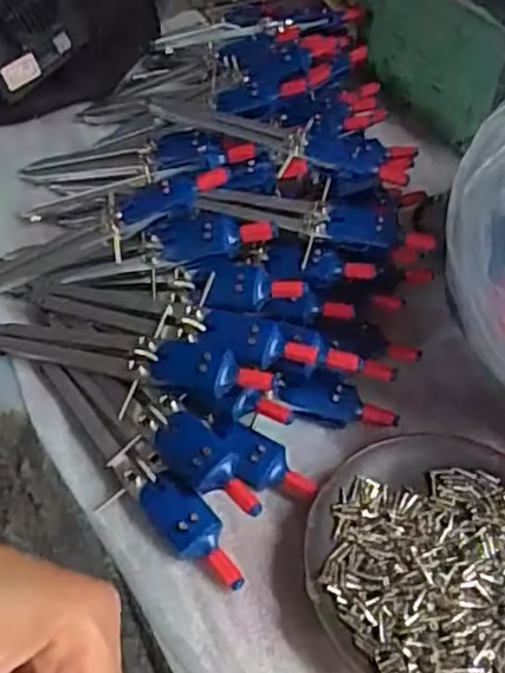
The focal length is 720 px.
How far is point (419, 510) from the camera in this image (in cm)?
31.2

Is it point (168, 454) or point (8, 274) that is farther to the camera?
point (8, 274)

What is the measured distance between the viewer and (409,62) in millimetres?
512

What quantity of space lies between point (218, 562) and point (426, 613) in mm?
85

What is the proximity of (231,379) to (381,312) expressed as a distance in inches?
4.03

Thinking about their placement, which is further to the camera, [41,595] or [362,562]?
[362,562]

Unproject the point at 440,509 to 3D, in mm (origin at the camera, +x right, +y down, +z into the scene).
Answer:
(83, 76, 312)

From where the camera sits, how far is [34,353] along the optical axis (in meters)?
0.35

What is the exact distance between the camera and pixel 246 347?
0.32 meters

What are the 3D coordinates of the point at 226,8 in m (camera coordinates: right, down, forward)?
(-0.022, -0.285, 0.627)

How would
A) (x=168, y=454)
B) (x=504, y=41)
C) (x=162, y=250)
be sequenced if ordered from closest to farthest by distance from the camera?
(x=168, y=454) → (x=162, y=250) → (x=504, y=41)

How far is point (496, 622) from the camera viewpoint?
28.0 cm

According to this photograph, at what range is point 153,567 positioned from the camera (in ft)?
0.98

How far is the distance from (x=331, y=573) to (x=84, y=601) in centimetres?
11.1

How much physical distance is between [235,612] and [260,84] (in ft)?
0.98

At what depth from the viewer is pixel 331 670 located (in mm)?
275

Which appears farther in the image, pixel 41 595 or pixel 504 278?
pixel 504 278

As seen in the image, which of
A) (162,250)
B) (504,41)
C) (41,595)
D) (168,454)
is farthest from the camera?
(504,41)

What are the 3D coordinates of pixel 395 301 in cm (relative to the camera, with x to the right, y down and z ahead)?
(7.7, -1.9, 38.3)

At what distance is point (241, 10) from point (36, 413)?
43.2 centimetres

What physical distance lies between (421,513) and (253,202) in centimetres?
18.3

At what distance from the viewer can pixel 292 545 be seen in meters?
0.31

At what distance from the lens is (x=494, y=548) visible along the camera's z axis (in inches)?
11.81
